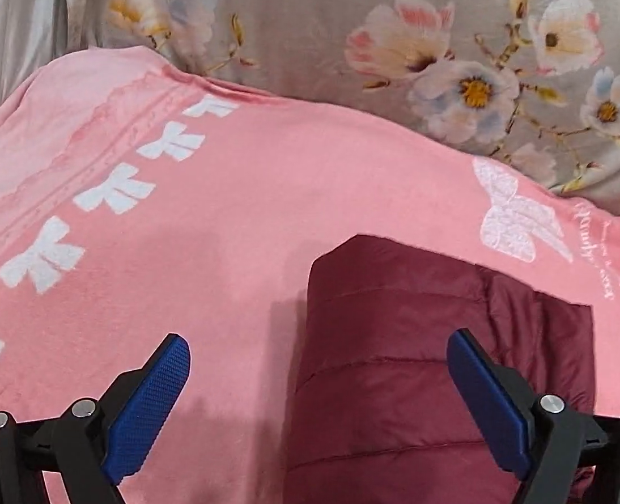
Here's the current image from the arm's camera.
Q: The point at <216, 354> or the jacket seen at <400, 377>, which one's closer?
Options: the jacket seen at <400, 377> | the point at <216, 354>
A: the jacket seen at <400, 377>
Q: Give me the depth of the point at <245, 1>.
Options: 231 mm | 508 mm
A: 508 mm
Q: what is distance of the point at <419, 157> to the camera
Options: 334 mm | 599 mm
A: 599 mm
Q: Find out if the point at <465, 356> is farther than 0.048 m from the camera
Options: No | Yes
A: Yes
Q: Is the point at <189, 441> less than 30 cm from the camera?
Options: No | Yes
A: Yes
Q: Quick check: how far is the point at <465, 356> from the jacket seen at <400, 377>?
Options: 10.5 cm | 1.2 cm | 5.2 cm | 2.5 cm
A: 10.5 cm
